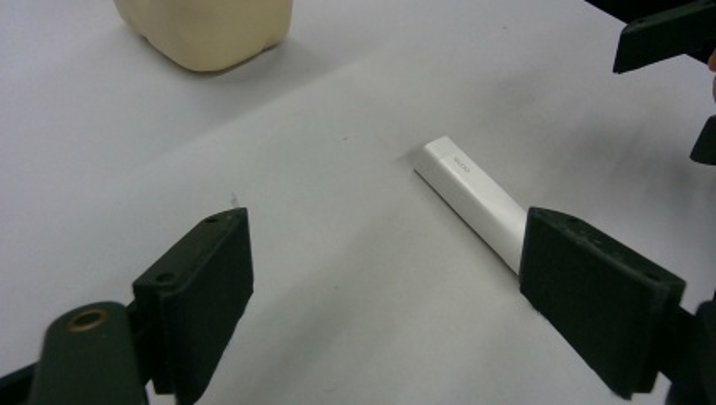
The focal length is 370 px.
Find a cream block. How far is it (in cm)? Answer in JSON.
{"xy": [206, 29], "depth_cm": 18.8}
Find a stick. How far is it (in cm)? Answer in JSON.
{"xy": [471, 196], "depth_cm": 18.3}
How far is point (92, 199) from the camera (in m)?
0.161
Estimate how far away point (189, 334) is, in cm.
6.6
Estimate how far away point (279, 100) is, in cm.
22.0
